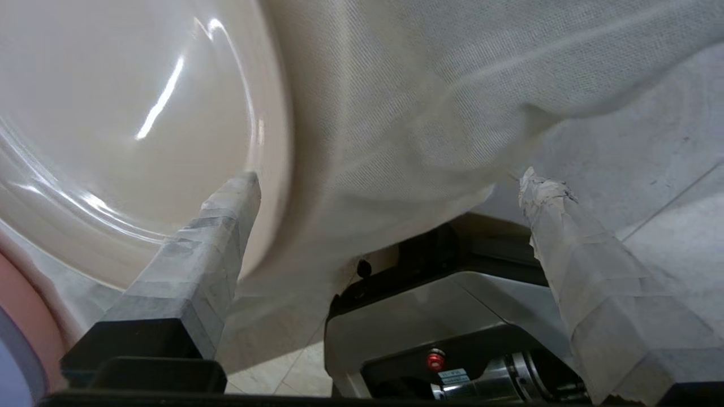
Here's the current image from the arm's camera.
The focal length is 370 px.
### Depth-wise, how much farther is the point at (74,216) than the point at (499,105)? Reply in plain English.
60 mm.

### Depth-wise, how much farther is the point at (504,332) than the point at (176,137)? Reply in plain English.
275 mm.

### Depth-wise, how much farther is the point at (653,232) than the point at (495,19)? Reply in plain English.
463 mm.

